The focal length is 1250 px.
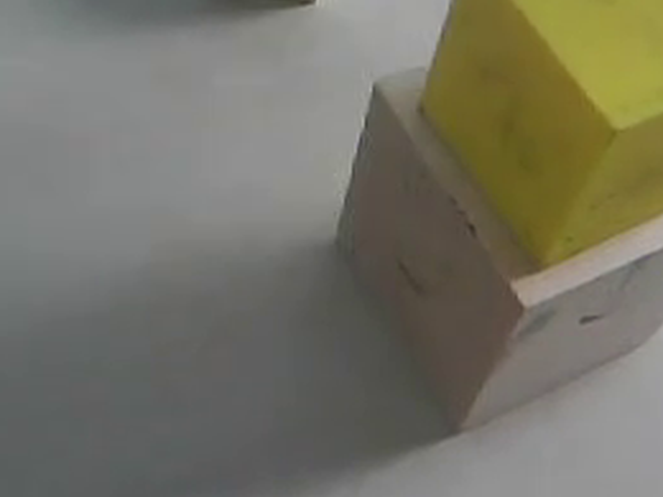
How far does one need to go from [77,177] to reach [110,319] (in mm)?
53

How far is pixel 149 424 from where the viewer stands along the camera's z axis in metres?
0.367

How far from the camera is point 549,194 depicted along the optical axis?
0.993ft

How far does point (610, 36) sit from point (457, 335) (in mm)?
106

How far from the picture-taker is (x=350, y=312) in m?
0.397

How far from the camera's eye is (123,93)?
1.422ft

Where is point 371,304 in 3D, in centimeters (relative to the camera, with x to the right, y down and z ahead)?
(1.3, 1.8, 39.9)

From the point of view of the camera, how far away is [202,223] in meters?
0.409

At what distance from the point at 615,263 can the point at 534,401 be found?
0.079m

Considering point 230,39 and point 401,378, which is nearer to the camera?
point 401,378

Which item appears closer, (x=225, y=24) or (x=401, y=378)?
(x=401, y=378)

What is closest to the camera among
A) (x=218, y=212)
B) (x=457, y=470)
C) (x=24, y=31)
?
(x=457, y=470)

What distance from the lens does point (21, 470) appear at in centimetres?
35.6

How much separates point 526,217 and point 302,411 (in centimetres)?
10.2

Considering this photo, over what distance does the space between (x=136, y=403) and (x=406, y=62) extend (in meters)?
0.166

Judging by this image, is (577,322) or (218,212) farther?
(218,212)

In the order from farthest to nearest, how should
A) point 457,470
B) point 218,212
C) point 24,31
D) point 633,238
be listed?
1. point 24,31
2. point 218,212
3. point 457,470
4. point 633,238

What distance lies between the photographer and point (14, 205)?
15.87 inches

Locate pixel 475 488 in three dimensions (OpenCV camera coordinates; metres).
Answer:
(0.043, 0.072, 0.369)

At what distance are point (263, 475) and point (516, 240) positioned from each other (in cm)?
10.4

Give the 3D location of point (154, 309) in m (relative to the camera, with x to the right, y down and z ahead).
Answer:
(-0.053, 0.019, 0.389)

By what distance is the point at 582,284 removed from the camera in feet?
1.048

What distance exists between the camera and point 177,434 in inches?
14.45
